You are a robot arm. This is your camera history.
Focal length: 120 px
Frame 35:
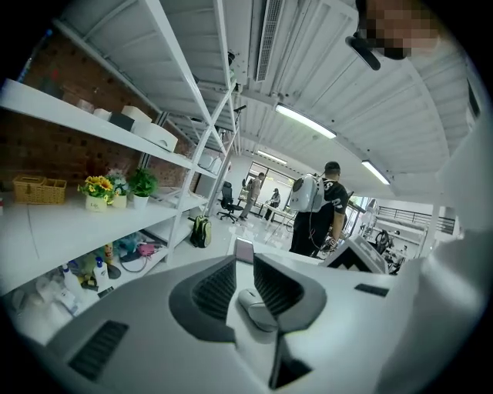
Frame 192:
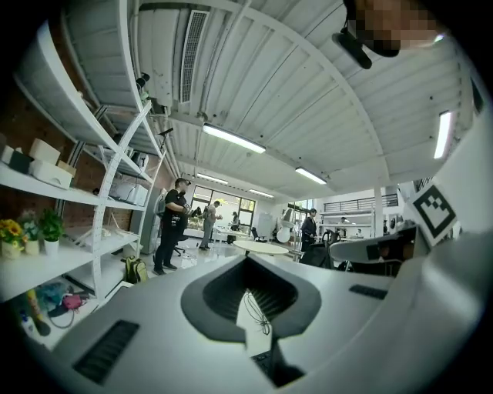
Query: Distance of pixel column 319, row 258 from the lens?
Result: 4.3 feet.
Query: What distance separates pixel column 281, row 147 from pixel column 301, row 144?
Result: 1.6 feet.
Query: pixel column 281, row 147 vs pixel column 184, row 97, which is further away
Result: Pixel column 281, row 147.
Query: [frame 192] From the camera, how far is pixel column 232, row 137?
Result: 6.4 feet.
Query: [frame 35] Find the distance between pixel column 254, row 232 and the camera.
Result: 10.4 feet.
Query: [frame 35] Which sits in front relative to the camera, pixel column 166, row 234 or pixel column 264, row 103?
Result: Pixel column 166, row 234.
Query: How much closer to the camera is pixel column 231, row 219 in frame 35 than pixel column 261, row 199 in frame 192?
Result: 6.1 feet.
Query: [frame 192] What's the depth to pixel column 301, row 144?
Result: 7.8 feet.
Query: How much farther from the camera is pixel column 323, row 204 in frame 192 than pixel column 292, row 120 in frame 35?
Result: 6.8 feet.
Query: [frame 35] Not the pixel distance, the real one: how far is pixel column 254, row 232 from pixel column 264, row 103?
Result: 10.2 feet.
